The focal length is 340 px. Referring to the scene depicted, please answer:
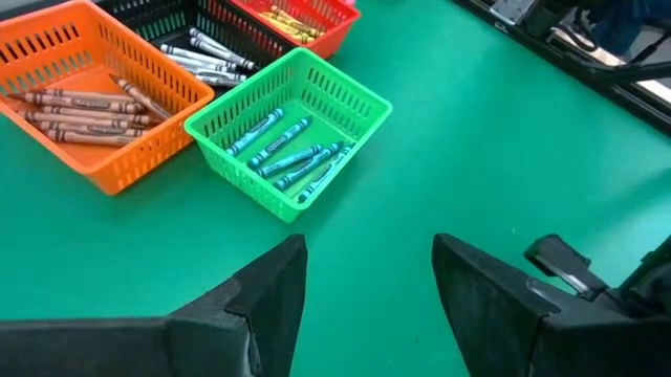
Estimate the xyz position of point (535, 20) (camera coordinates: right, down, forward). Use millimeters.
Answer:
(339, -295, 578)

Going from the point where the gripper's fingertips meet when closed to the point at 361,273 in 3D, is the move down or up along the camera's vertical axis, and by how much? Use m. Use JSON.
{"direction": "down", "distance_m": 0.051}

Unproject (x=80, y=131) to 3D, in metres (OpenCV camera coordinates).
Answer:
(-0.216, -0.051, 0.282)

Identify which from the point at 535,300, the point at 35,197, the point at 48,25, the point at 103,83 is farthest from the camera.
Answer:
the point at 103,83

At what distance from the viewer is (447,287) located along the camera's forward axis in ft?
0.31

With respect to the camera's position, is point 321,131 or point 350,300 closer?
point 350,300

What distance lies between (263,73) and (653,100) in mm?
669

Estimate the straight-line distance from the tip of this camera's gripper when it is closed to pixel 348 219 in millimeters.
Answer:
206

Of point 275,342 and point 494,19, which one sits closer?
point 275,342

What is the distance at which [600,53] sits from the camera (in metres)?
0.60

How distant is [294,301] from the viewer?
0.09 m

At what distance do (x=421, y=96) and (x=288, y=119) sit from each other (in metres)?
0.19

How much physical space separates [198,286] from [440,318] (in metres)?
0.20

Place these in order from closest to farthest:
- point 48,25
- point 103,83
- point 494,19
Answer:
point 48,25 → point 103,83 → point 494,19

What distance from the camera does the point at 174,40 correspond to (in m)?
0.38

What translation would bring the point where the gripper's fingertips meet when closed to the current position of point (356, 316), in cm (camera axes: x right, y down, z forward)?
(0.5, 8.0, 16.0)

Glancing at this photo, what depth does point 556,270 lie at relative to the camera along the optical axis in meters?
0.27

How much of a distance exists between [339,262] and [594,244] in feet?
1.02

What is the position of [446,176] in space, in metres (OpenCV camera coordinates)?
(0.120, -0.017, 0.379)

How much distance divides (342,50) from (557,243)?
0.34 m

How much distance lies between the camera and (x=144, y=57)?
0.29m

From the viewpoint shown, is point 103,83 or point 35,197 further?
point 103,83

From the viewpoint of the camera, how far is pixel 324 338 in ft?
0.83

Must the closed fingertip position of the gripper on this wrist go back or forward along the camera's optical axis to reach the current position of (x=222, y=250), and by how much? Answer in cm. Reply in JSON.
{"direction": "forward", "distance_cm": 16.0}

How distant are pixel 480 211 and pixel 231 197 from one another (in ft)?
0.84

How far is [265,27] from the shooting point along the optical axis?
347mm

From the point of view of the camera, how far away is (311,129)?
0.36 meters
